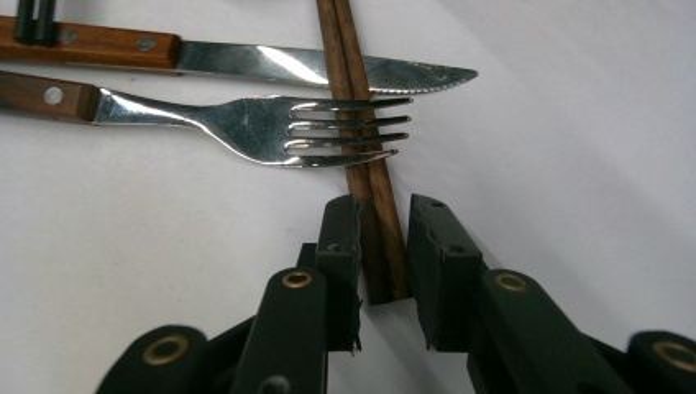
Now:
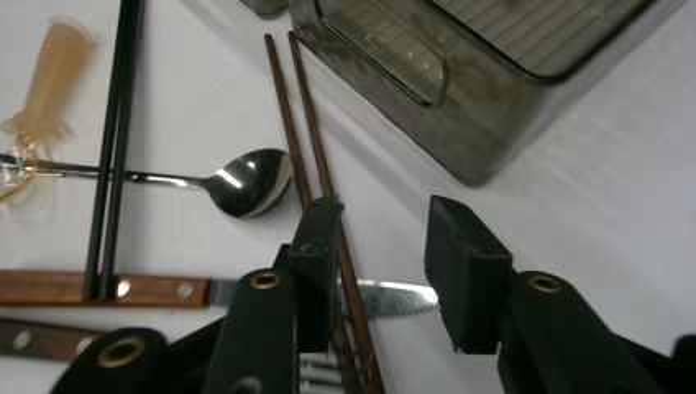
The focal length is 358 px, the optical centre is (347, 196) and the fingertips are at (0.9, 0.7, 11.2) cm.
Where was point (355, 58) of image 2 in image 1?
out of view
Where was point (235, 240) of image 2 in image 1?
[212, 8]
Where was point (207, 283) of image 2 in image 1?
[173, 39]
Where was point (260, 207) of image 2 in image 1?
out of view
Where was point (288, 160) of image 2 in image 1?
out of view
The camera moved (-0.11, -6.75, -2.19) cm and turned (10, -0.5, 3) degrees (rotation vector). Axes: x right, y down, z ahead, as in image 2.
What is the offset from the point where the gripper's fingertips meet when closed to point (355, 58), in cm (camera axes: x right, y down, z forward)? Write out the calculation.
In image 1: out of view, so can't triangulate
Depth ~ 18.2 cm
Right of the camera = (x - centre x) * depth / focal length = (355 - 347) * 18.2 / 358 = 0.4 cm
Down from the camera = (y - centre y) * depth / focal length = (58 - 196) * 18.2 / 358 = -7.0 cm
Offset = (right, down, depth) - fingertips = (0.4, -7.0, 18.2) - (0.9, 0.7, 11.2) = (-0.5, -7.7, 7.0) cm
Is that point where the fingertips would close? no
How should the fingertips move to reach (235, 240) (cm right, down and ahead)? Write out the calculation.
In image 1: (212, 8)
Lens distortion: small
Without the rotation = (212, 8) rotated by (-10, 0.5, -3) degrees = (217, 89)
Shift in y = 89 - 240 = -151 px
Pixels from centre = 89 - 196 = -107 px
Depth = (focal length * move down - pixels from centre * move ahead) / shift = (358 * (-6.75) - (-107) * (-2.19)) / (-151) = (-2416.5 - 234.33) / (-151) = -2650.83 / (-151) = 17.6 cm
Right of the camera = (x - centre x) * depth / focal length = (235 - 347) * 17.6 / 358 = -5.5 cm
Down from the camera = (y - centre y) * depth / focal length = (240 - 196) * 17.6 / 358 = 2.2 cm
Offset = (right, down, depth) - fingertips = (-5.5, 2.2, 17.6) - (0.9, 0.7, 11.2) = (-6.4, 1.5, 6.4) cm
Is that point where the fingertips would close? no
